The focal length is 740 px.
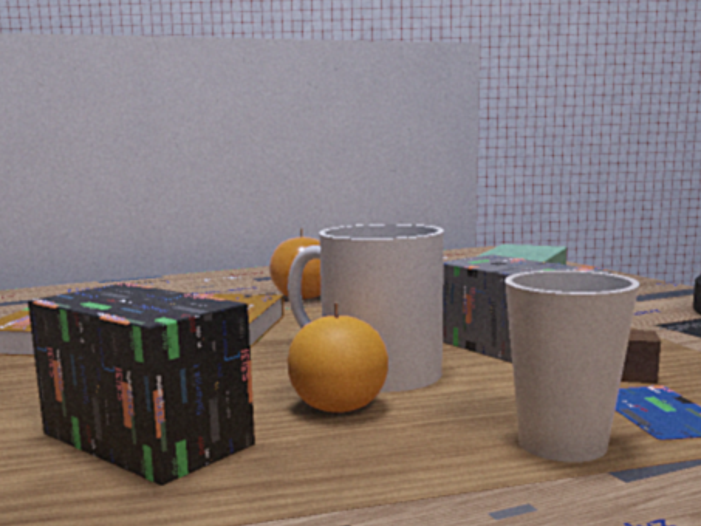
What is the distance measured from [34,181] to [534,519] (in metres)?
0.844

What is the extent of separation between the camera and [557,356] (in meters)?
0.382

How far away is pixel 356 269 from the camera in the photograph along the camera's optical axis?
0.502 metres

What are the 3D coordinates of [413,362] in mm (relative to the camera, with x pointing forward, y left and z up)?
(513, -44, -69)

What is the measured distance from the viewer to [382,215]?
1192mm

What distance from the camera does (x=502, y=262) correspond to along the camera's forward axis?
620mm

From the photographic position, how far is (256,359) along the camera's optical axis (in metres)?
0.594

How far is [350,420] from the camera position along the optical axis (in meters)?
0.459

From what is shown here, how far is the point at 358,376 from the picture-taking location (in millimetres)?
447

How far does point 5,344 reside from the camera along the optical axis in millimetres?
618

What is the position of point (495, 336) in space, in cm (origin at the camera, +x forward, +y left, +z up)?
(58.2, -11.3, -5.8)

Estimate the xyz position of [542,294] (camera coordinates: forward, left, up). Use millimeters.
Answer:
(378, -96, -16)

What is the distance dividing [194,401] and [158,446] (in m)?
0.030

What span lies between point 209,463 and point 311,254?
8.26 inches

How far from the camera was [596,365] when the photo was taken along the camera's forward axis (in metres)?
0.382

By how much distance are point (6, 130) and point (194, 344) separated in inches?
28.07
